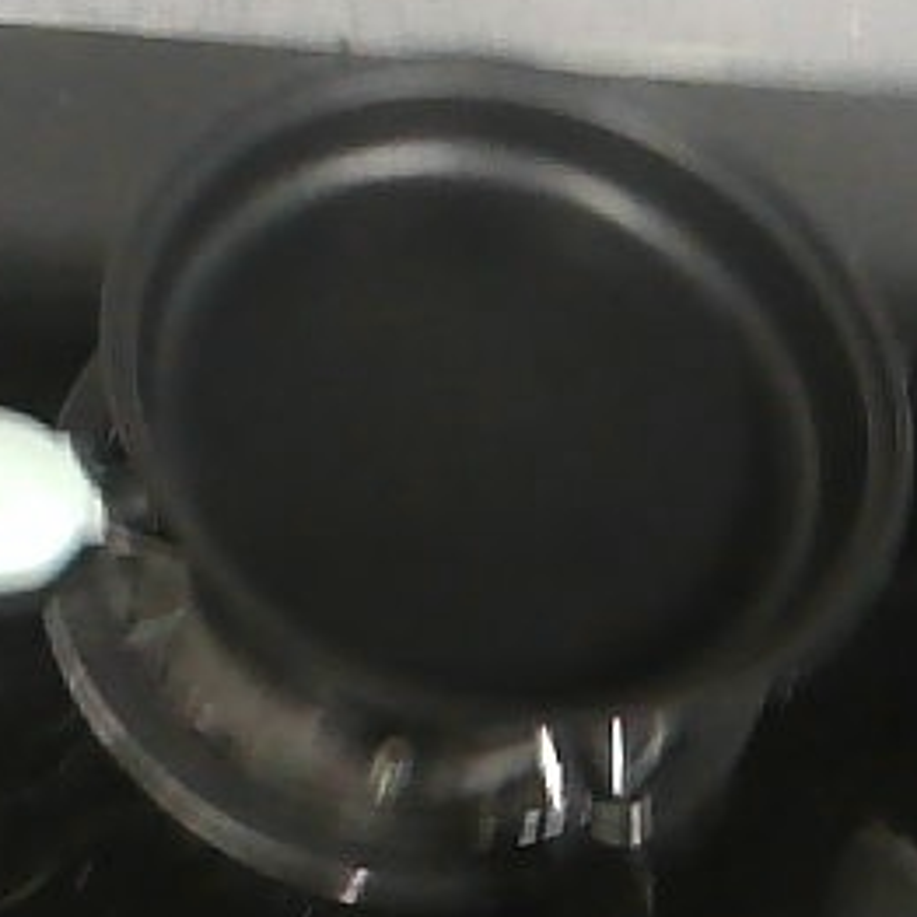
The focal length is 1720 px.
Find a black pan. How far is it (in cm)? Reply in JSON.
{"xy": [512, 421], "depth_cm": 36.4}
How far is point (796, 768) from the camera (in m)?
0.416
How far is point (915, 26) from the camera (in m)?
0.561
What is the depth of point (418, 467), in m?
0.354
